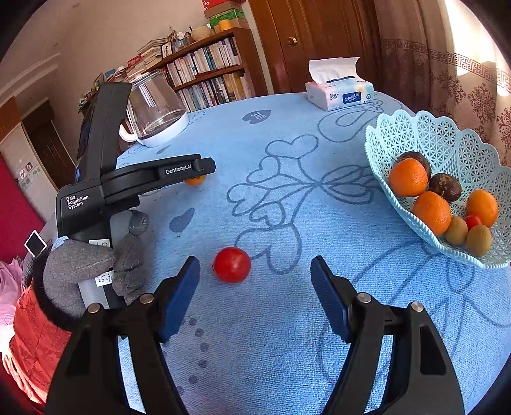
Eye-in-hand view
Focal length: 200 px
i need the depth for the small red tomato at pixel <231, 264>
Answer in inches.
Close to 5.5 in.
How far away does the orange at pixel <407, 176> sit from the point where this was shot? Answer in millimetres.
Its depth is about 127 mm.
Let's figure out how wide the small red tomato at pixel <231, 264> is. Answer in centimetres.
It's about 2.8 cm across.
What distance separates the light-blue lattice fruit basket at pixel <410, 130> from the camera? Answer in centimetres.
I'd estimate 17.4 cm.
